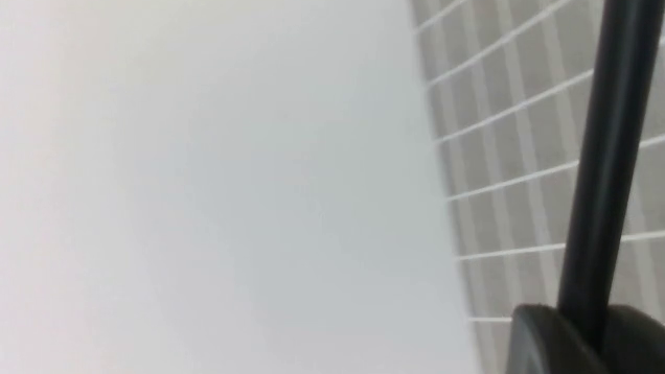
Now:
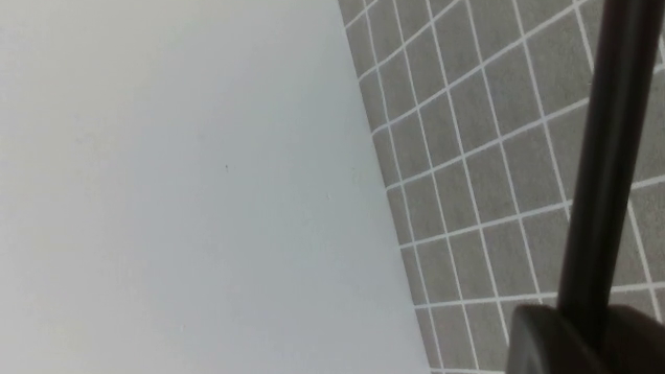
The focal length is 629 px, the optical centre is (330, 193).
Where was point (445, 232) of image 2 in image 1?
[495, 183]
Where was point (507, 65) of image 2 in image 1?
[571, 11]
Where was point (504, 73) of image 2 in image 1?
[567, 20]
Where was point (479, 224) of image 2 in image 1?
[531, 173]
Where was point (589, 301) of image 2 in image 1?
on the gripper
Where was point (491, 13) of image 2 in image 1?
out of view
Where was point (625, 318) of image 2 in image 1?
on the gripper
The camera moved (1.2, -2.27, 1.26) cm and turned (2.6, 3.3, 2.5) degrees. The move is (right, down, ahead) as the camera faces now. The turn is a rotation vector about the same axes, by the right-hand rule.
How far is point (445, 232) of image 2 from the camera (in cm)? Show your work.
Match in image 1: (495, 183)
Lens distortion: small
Without the rotation = (495, 183) rotated by (-2.6, -3.3, -2.5) degrees = (457, 205)
Disparity in y = 205 - 232 = -27 px
Pixels from centre = 205 - 193 = 12 px
Depth = (focal length × move down - pixels from centre × move ahead) / disparity = (629 × (-2.27) - 12 × 1.26) / (-27) = (-1427.83 - 15.12) / (-27) = -1442.95 / (-27) = 53.4 cm
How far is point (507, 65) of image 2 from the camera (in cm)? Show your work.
Match in image 1: (571, 11)
Lens distortion: small
Without the rotation = (571, 11) rotated by (-2.6, -3.3, -2.5) degrees = (520, 36)
Disparity in y = 36 - 65 = -29 px
Pixels from centre = 36 - 193 = -157 px
Depth = (focal length × move down - pixels from centre × move ahead) / disparity = (629 × (-2.27) - (-157) × 1.26) / (-29) = (-1427.83 - (-197.82)) / (-29) = -1230.01 / (-29) = 42.4 cm
